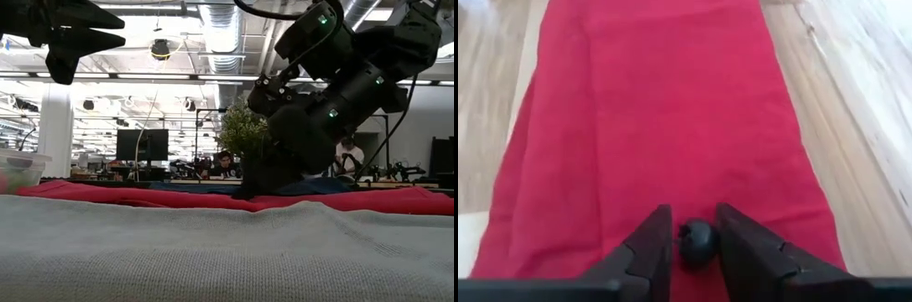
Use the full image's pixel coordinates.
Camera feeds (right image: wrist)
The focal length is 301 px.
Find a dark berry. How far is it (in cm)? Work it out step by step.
Position in the image: (694, 242)
Edges: (698, 219), (698, 268)
Size in the image = 268 - 219 = 49 px
Actual size ≈ 1.6 cm
Depth = focal length * actual size / size in the image = 301 * 1.6 / 49 = 9.8 cm
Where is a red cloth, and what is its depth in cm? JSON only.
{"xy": [664, 116], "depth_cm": 13.3}
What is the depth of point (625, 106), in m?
0.136
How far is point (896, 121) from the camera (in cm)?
13.9
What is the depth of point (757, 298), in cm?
7.0
